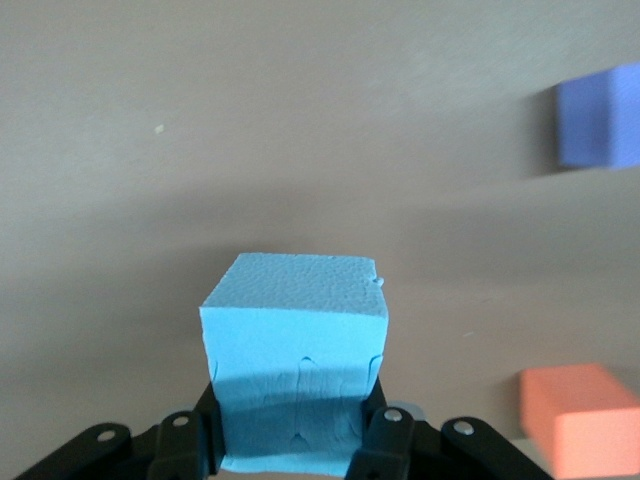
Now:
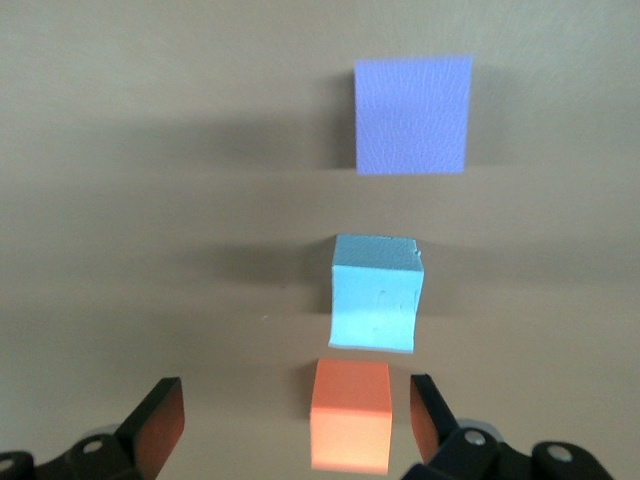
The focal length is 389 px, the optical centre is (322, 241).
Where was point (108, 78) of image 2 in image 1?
[316, 125]
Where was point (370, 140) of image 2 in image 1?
[624, 140]
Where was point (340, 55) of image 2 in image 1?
[541, 76]
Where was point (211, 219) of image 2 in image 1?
[412, 247]
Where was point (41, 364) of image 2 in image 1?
hidden
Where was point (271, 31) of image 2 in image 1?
[476, 63]
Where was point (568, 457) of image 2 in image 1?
on the gripper
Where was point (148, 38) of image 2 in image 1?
[358, 84]
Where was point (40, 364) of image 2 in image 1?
hidden
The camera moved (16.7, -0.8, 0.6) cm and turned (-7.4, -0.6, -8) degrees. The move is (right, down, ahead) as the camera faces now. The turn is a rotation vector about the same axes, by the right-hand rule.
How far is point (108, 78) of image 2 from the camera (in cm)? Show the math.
In image 1: (316, 125)
Lens distortion: small
Without the rotation = (316, 125) rotated by (7.4, 0.6, 8) degrees = (340, 69)
Shift in x = 340 - 108 = 232 px
Pixels from centre = 340 - 322 = 18 px
Depth = (focal length × move right - pixels from centre × move ahead) / shift = (389 × 16.7 - 18 × 0.6) / 232 = (6496.3 - 10.8) / 232 = 6485.5 / 232 = 28.0 cm
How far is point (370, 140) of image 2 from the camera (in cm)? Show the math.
In image 1: (624, 140)
Lens distortion: small
Without the rotation = (624, 140) rotated by (7.4, 0.6, 8) degrees = (657, 129)
Shift in x = 657 - 370 = 287 px
Pixels from centre = 657 - 322 = 335 px
Depth = (focal length × move right - pixels from centre × move ahead) / shift = (389 × 16.7 - 335 × 0.6) / 287 = (6496.3 - 201) / 287 = 6295.3 / 287 = 21.9 cm
